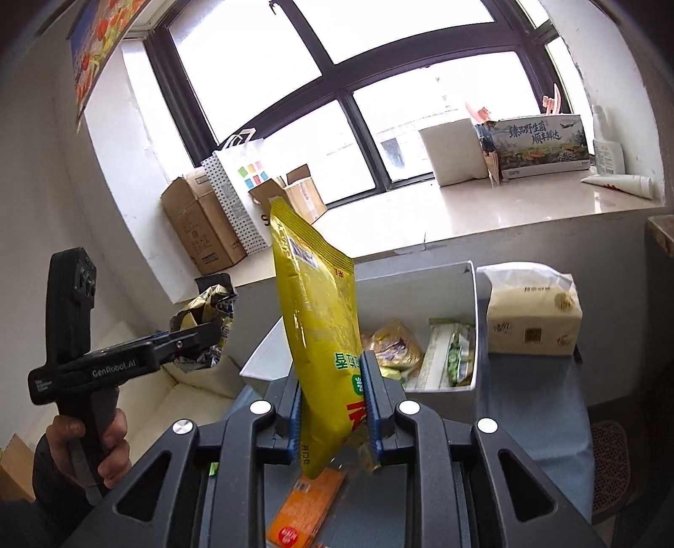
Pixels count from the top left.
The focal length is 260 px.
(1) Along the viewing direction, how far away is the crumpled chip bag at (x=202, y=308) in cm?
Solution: 19.4 cm
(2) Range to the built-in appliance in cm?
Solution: This photo doesn't show any built-in appliance.
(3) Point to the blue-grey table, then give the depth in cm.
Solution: (x=535, y=422), 19.7 cm
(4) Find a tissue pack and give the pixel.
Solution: (x=533, y=312)
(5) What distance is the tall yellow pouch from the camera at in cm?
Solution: 10.2 cm
